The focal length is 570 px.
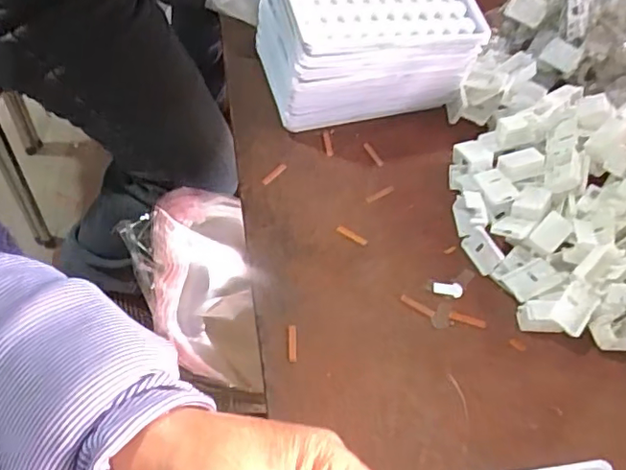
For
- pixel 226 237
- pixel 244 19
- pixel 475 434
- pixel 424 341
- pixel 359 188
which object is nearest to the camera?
pixel 475 434

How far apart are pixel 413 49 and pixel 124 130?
0.529m

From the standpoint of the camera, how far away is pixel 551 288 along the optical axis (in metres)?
0.362

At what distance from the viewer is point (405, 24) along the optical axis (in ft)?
1.282

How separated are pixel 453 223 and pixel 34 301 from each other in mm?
272

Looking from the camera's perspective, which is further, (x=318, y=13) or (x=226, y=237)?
(x=226, y=237)

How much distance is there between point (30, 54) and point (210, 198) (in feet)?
0.987

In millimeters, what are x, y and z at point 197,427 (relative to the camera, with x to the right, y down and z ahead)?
(-47, 78, 220)

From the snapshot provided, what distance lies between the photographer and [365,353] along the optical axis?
0.341 m

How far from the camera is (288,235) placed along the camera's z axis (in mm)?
381

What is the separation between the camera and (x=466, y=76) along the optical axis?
0.434 meters

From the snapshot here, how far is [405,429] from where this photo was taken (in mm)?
316

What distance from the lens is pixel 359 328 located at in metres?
0.350

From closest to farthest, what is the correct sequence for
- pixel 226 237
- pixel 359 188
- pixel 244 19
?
pixel 359 188 < pixel 244 19 < pixel 226 237

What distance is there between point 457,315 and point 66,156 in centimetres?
125.2

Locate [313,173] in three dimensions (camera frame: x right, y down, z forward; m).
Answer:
(-0.001, -0.043, 0.409)

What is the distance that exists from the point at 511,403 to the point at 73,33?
67.8 cm

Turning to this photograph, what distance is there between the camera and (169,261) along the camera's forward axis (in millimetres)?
831

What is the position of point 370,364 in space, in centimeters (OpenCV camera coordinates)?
(3.3, 7.7, 33.8)

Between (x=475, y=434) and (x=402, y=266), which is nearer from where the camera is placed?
(x=475, y=434)

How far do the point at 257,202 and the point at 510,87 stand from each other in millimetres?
208

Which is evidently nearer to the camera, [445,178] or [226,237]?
[445,178]

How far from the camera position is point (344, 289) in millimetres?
365
